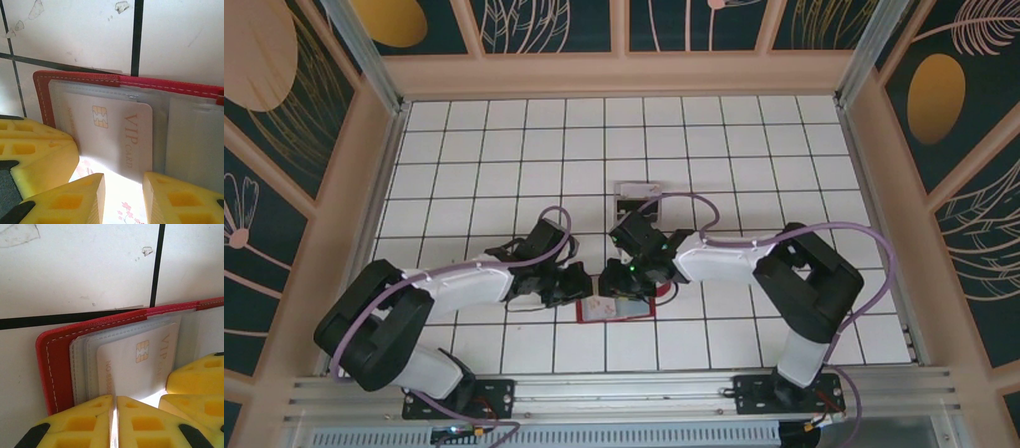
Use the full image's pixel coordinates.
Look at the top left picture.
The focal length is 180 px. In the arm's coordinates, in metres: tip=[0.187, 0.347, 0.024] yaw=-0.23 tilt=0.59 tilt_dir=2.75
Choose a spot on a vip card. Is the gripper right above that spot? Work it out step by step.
Vip card: pixel (111, 135)
Spot straight below the gripper: (131, 175)
Error right in the image: about -0.011 m
Error up in the image: about 0.021 m
Image right, in the arm's axes = (cos(yaw), sin(yaw)) = (cos(-0.23), sin(-0.23)) = (0.974, -0.228)
Image up, in the arm's axes = (-sin(yaw), cos(yaw)) = (0.228, 0.974)
Move = error right * image right + error up * image up = -0.011 * (0.974, -0.228) + 0.021 * (0.228, 0.974) = (-0.006, 0.023) m
New position = tip + move = (0.187, 0.347) + (-0.006, 0.023) = (0.181, 0.370) m
Length of the move = sqrt((-0.006)^2 + 0.023^2) = 0.024 m
Lined up (within 0.02 m)? 0.024 >= 0.02, so no
